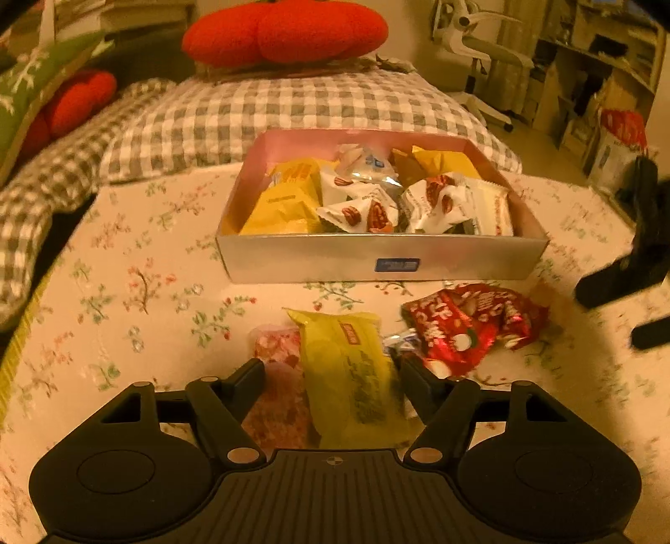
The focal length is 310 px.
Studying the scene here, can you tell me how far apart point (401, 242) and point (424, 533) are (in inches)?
6.97

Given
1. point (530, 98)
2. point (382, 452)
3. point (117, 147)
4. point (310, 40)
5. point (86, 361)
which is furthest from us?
point (530, 98)

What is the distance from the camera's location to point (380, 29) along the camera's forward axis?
0.372m

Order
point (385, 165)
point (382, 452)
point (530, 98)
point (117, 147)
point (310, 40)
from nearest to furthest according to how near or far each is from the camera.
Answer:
point (382, 452) < point (385, 165) < point (117, 147) < point (310, 40) < point (530, 98)

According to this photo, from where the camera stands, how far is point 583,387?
0.165m

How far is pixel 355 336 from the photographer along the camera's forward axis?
0.155m

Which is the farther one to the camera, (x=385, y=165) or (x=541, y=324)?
(x=385, y=165)

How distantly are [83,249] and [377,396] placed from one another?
0.307 meters

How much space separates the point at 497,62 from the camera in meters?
1.488

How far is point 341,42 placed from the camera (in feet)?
1.142

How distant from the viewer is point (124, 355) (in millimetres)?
177

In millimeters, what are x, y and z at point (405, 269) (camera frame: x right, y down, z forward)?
(49, -14, 217)

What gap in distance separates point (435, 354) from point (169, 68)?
0.760m

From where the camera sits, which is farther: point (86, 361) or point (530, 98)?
point (530, 98)

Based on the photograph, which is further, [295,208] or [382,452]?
[295,208]

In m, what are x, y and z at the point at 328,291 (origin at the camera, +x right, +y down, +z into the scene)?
(-0.005, 0.002, 0.224)

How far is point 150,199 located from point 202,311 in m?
0.180

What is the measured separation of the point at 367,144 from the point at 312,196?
15.0cm

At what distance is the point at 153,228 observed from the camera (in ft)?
0.859

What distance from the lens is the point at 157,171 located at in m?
0.314

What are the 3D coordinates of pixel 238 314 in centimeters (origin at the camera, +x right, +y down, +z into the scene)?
(-6.6, 1.8, 20.7)

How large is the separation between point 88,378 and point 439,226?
269mm

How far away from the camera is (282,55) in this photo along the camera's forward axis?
35.3 centimetres
